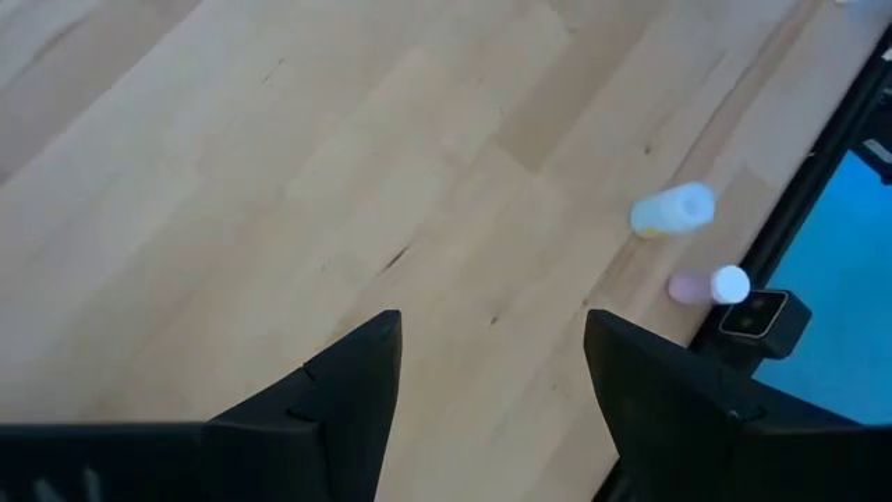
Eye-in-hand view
If x were measured rightward from the left edge, which of the pink bottle near (694, 287) and the image centre would have the higher x, the object or the centre? The object
Would a small pan to the right move the pink bottle near (694, 287) closer to the edge of the picture? No
Would swinging the camera left bring the white bottle near (676, 211) closer to the middle of the image? No
Counting pixel rows from the top of the image, which of the pink bottle near (694, 287) or the white bottle near (676, 211) has the higher row index? The pink bottle
